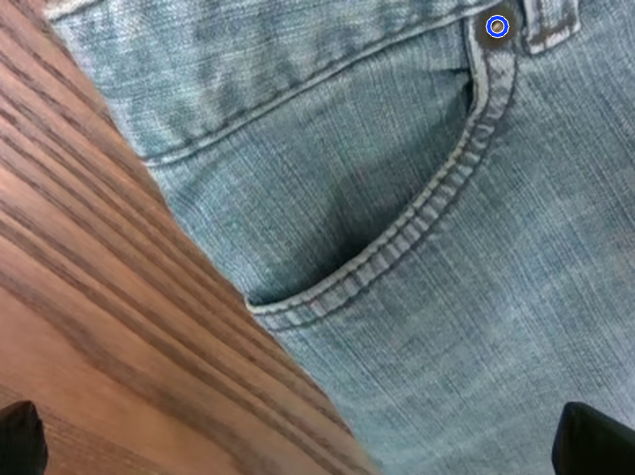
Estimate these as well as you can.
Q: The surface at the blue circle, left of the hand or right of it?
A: right
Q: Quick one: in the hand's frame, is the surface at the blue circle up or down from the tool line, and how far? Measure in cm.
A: 6.2 centimetres up
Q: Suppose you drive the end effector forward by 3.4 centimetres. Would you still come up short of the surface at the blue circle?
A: yes
